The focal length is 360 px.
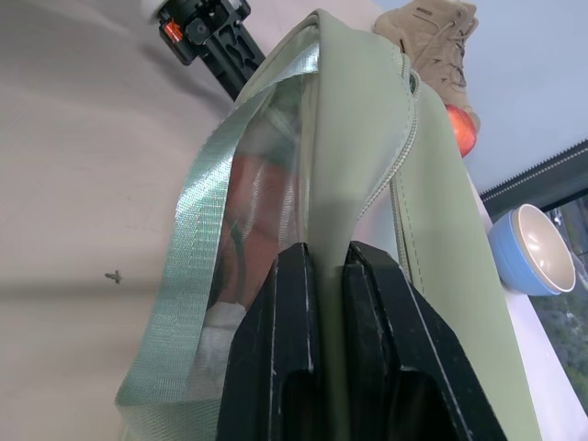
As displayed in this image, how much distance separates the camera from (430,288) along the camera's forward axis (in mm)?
112

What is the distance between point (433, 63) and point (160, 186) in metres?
0.479

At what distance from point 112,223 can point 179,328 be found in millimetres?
127

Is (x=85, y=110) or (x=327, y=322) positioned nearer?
(x=327, y=322)

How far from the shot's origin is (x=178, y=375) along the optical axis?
0.102 meters

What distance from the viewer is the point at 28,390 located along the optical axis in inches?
6.09

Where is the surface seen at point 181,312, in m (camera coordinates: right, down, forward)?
(-0.034, 0.029, 0.110)

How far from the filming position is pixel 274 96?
14.5 centimetres

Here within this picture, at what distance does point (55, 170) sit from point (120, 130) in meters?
0.053

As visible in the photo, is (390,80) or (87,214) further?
(87,214)

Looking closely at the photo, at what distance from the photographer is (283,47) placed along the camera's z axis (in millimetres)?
166

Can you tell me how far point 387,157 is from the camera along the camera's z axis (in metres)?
0.110

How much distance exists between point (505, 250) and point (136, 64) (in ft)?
1.555

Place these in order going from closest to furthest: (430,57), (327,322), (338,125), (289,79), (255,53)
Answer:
(327,322) → (338,125) → (289,79) → (255,53) → (430,57)

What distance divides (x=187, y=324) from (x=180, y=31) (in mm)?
220

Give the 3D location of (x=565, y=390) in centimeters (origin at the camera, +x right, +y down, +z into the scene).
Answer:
(35.2, 22.2, 46.1)

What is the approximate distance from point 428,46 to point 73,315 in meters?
0.576

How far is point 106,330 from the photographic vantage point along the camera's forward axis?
182 mm

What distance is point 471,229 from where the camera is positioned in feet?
0.407

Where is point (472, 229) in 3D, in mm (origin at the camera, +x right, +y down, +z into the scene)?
(62, 3, 124)

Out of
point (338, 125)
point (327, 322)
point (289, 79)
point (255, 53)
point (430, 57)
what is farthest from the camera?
point (430, 57)

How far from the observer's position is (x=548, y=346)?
0.485 meters
